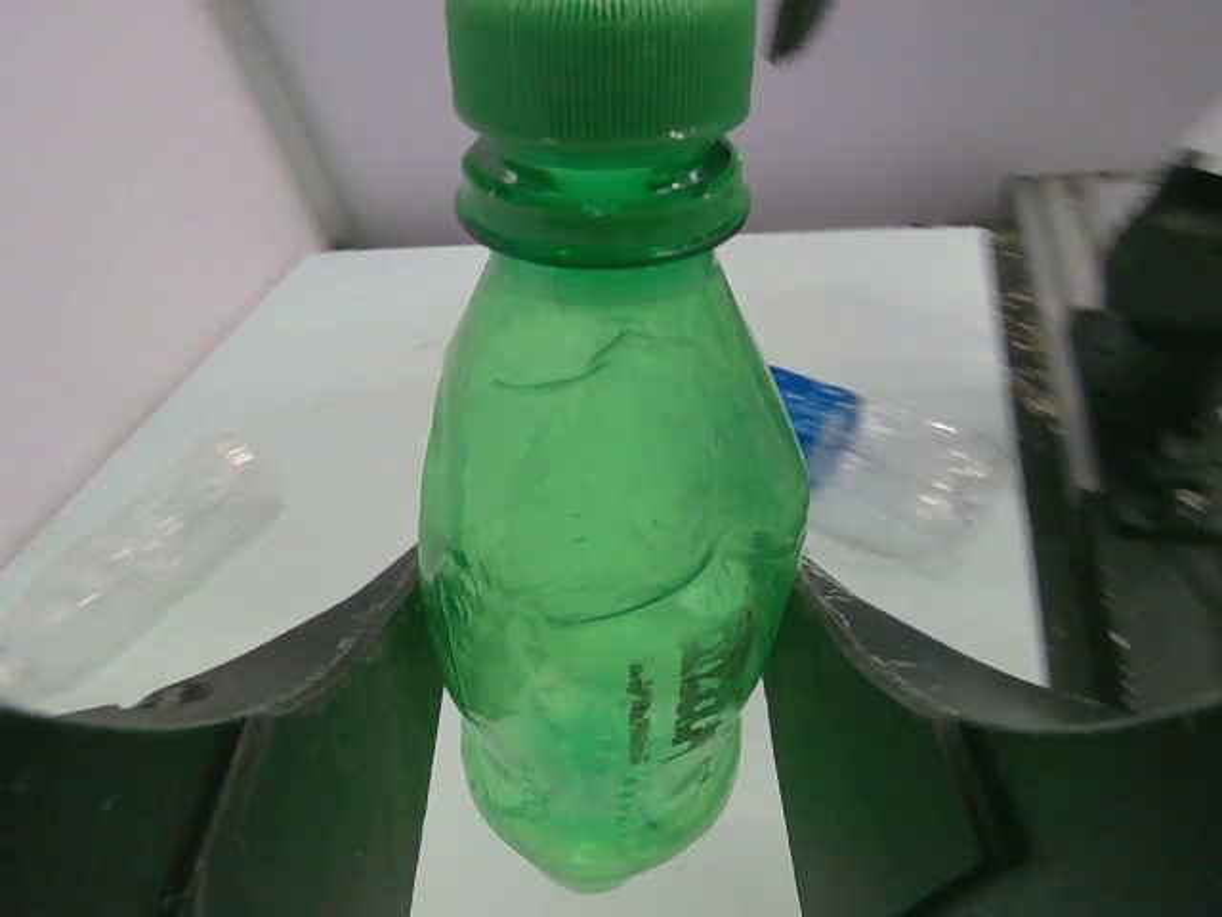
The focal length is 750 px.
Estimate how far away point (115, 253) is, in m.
0.64
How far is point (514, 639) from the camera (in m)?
0.10
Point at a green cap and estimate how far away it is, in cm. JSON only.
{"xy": [545, 71], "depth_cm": 6.4}
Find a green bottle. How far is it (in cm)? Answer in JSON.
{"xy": [613, 501], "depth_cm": 8.8}
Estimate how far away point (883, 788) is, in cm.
7.9
